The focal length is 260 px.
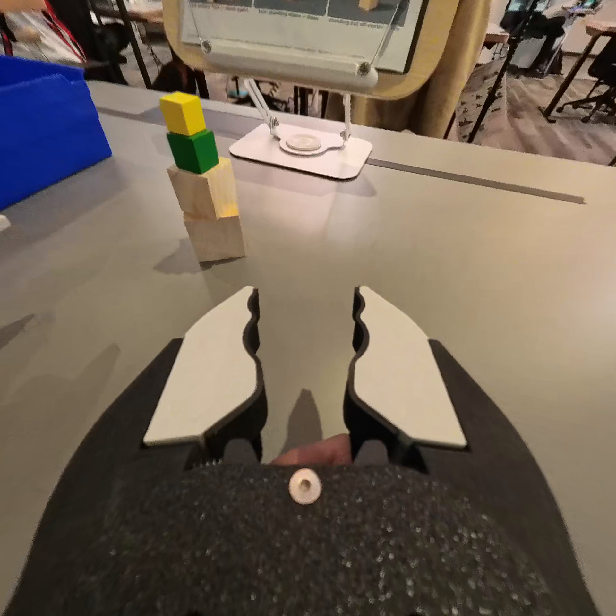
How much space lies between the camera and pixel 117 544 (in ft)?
0.137

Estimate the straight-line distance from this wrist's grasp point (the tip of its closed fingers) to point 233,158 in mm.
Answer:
393

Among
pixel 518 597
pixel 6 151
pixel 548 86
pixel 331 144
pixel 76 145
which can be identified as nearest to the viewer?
pixel 518 597

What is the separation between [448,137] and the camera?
2027 millimetres

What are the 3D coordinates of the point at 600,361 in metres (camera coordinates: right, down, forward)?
(0.250, 0.045, 0.221)

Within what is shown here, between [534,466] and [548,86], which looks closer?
[534,466]

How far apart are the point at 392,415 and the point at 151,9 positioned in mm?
3290

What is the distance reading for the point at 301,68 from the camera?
295mm

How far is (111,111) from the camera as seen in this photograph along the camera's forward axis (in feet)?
1.757

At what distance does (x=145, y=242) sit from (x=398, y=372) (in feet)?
1.025

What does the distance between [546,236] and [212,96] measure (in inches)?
141.68

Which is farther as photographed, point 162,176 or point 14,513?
point 162,176

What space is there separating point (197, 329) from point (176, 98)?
0.614 ft

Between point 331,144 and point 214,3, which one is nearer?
point 214,3

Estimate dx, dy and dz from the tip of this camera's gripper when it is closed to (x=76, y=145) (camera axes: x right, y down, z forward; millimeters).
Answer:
(-322, -217, 217)

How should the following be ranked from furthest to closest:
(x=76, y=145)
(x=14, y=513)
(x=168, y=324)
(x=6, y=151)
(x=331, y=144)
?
(x=331, y=144) > (x=76, y=145) > (x=6, y=151) > (x=168, y=324) > (x=14, y=513)

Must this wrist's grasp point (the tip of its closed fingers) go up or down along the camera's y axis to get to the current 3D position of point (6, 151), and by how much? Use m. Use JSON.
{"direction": "up", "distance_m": 0.170}

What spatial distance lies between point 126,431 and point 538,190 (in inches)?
22.63

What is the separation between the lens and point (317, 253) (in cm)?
29.2

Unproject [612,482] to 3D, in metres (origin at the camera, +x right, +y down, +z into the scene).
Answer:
(0.195, 0.112, 0.166)

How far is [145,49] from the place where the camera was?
315.1 cm

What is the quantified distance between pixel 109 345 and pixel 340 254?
9.20 inches

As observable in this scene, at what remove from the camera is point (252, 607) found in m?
0.037

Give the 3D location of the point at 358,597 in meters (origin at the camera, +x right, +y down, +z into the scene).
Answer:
(0.007, 0.042, 0.038)

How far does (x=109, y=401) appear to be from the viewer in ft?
0.599

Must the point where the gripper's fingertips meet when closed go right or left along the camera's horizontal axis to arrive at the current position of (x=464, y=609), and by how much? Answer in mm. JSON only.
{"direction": "right", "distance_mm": 23}

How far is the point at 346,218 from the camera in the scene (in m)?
0.338
